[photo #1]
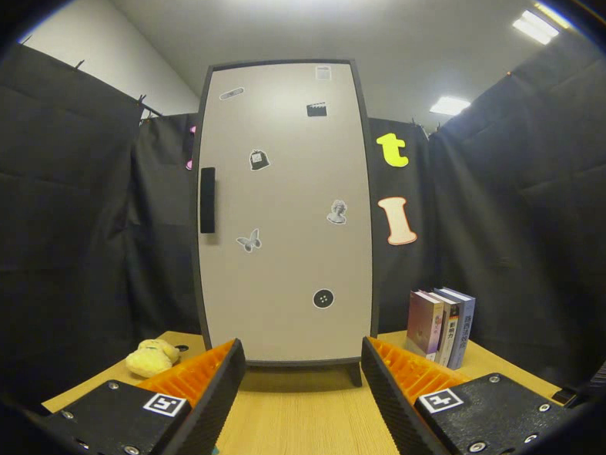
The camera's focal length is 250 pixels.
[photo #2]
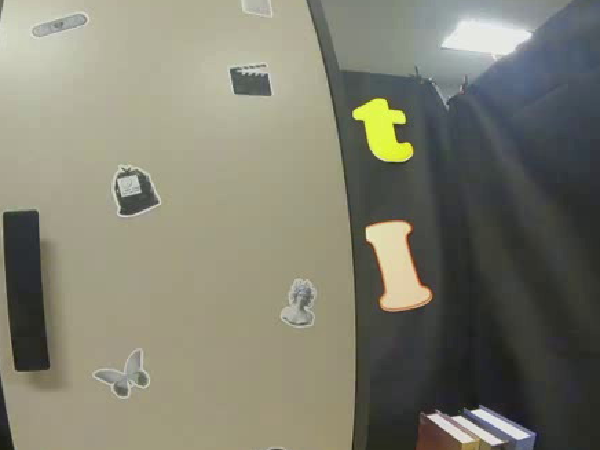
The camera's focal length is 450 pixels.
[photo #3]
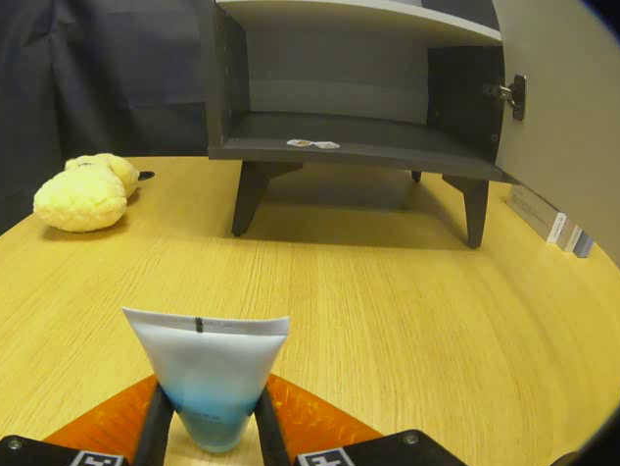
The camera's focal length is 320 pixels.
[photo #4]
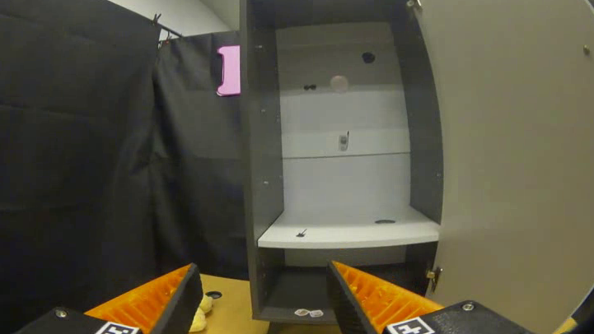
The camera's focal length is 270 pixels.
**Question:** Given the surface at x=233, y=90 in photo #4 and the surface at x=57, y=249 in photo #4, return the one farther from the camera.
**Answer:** surface at x=233, y=90 in photo #4

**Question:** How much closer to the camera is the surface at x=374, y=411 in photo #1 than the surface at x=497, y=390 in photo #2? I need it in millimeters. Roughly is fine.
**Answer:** 732

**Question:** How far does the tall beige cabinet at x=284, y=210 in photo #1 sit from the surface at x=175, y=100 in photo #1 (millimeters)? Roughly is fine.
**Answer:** 2978

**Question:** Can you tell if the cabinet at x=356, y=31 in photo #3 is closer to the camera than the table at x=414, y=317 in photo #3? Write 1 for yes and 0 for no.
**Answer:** 0

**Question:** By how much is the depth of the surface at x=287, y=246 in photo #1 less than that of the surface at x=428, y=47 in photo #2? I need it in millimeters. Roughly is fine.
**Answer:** 3165

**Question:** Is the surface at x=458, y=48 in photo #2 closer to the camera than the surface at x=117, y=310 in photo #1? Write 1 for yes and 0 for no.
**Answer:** 0

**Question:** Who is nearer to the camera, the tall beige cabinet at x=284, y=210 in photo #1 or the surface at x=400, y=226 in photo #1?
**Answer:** tall beige cabinet at x=284, y=210 in photo #1

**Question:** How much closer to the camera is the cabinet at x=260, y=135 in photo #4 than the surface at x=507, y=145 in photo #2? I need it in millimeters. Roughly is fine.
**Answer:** 744

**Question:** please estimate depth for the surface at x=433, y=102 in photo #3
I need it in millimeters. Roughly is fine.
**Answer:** 512

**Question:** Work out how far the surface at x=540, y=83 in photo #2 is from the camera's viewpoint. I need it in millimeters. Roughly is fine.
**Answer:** 1068

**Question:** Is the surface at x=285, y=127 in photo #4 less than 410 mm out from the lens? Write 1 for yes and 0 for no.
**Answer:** 0

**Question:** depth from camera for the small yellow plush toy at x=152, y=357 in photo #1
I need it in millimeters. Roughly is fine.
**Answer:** 447

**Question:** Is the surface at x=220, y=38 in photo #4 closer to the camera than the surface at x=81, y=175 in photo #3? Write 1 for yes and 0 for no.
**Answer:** 0

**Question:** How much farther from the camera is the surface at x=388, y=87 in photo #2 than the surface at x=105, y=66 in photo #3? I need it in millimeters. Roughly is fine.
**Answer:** 982

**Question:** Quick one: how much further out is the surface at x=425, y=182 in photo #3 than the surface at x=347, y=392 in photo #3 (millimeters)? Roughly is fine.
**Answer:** 420

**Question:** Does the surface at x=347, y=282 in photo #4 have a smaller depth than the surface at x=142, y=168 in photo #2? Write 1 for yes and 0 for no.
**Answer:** 1

